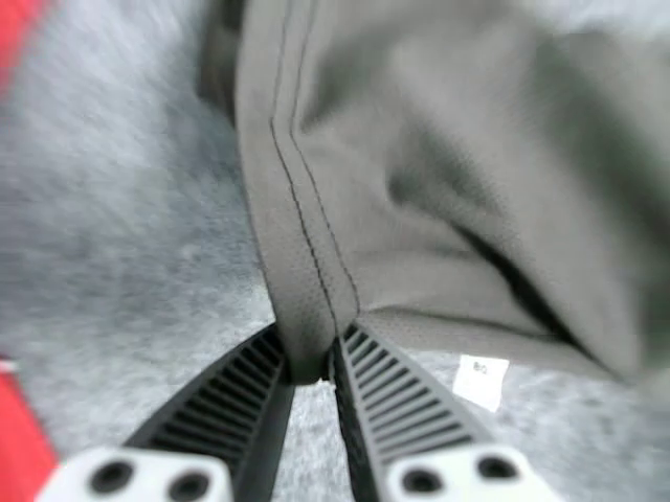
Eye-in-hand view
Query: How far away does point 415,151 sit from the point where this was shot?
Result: About 150mm from the camera.
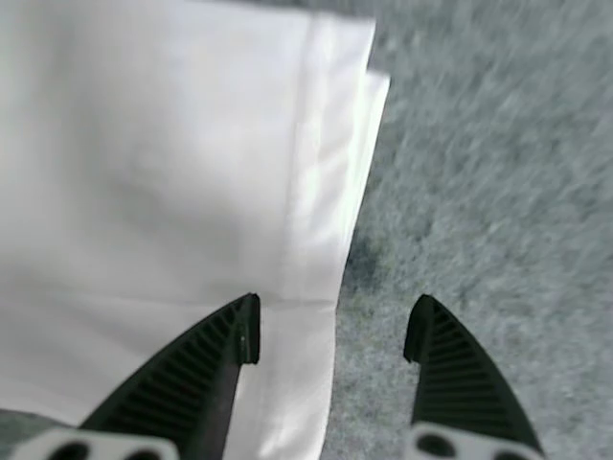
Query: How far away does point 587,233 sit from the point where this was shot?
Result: About 143mm from the camera.
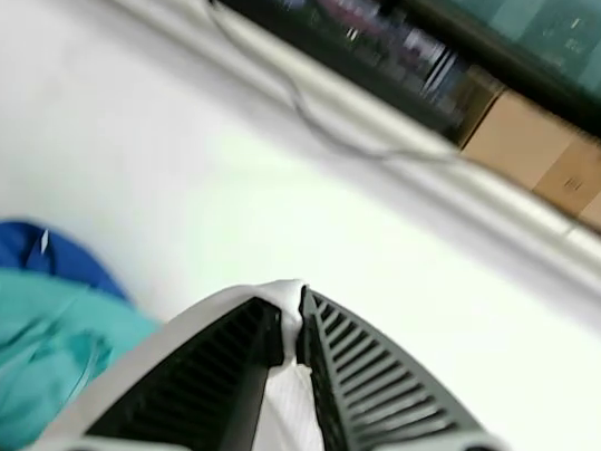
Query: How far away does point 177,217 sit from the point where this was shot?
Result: About 383mm from the camera.
